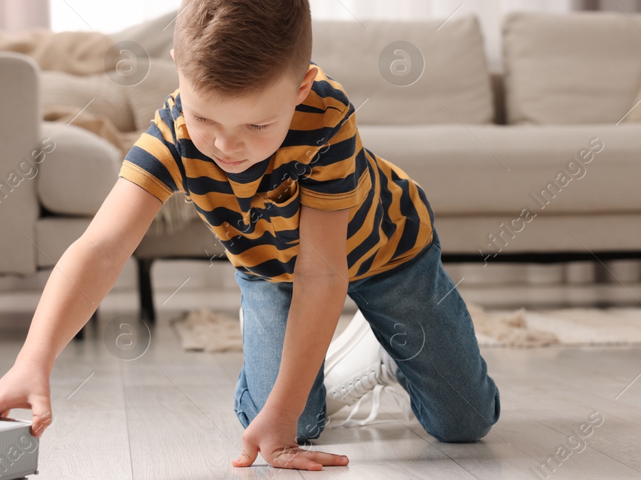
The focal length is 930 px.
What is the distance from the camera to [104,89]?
2.67 m

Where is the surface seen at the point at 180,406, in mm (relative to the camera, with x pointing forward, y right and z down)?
(1341, -203, 241)

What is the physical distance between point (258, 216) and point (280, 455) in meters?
0.26

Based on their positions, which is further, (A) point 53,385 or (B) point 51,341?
(A) point 53,385

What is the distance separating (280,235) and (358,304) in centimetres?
22

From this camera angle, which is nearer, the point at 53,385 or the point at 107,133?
the point at 53,385

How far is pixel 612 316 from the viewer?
2387 mm

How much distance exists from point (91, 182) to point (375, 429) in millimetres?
1004

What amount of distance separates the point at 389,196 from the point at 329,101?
0.78 ft

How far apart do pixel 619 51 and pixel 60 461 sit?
268 cm

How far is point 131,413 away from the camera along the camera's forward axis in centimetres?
129

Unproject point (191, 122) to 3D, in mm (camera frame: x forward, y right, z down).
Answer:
(854, -120, -110)

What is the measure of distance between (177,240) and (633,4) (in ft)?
8.19

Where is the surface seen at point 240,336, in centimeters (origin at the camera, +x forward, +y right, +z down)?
(202, -17, 21)

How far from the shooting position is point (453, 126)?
8.60 ft

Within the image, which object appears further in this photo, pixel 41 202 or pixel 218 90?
pixel 41 202

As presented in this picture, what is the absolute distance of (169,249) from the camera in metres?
2.26

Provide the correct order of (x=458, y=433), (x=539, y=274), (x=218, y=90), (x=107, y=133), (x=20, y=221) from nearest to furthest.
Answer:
(x=218, y=90) → (x=458, y=433) → (x=20, y=221) → (x=107, y=133) → (x=539, y=274)

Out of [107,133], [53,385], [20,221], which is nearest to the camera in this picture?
[53,385]

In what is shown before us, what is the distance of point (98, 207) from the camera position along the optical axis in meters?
1.99

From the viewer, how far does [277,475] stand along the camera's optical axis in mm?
950

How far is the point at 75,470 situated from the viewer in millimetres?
976

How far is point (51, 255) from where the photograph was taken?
1.99 m
